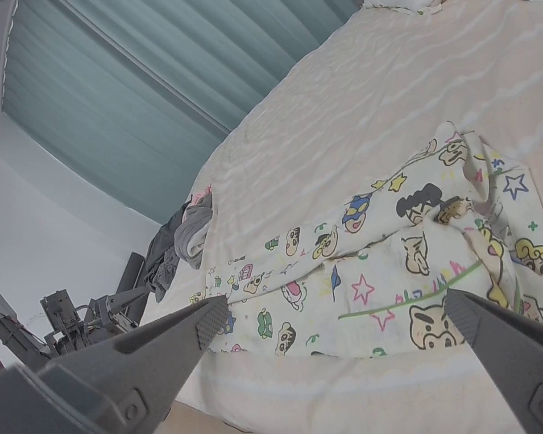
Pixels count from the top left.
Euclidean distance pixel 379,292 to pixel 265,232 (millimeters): 305
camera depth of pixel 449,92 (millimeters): 225
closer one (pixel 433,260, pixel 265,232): pixel 433,260
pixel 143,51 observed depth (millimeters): 1377
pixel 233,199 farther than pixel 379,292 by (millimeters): 554
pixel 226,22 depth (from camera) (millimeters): 1200
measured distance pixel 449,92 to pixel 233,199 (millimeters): 637
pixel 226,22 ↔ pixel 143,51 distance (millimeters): 674
